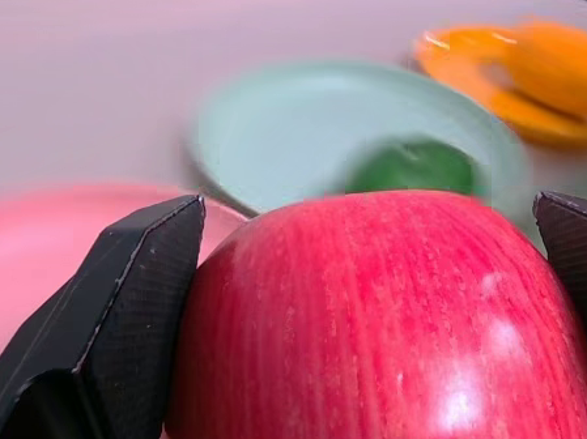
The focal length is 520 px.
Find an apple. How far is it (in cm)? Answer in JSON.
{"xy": [390, 333], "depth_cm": 6.6}
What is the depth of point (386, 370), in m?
0.063
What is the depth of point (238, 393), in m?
0.067
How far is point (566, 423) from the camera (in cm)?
6.6
